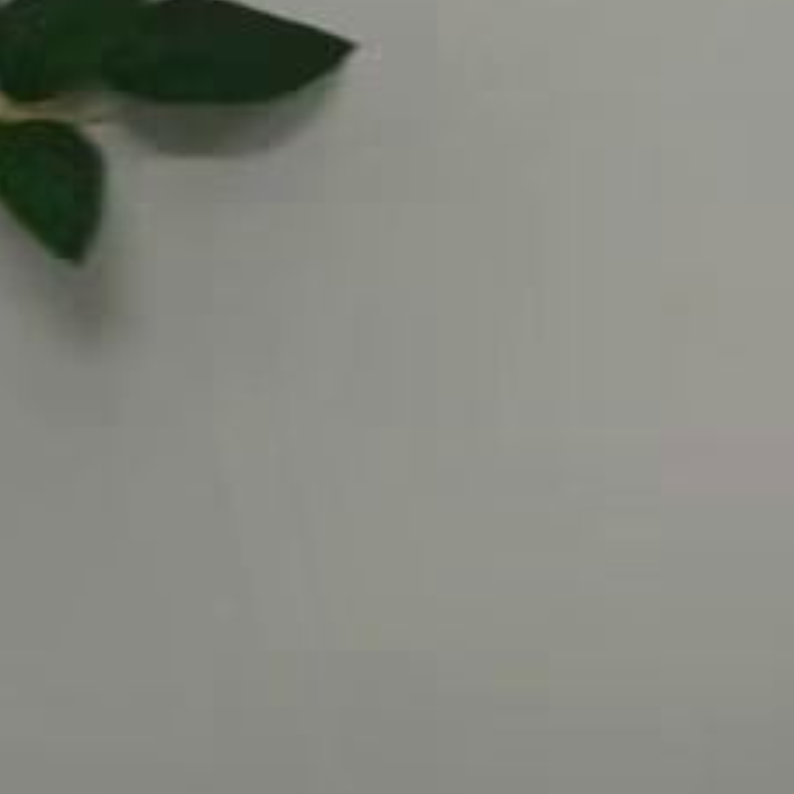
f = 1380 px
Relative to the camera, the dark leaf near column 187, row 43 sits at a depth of 38.3 centimetres.
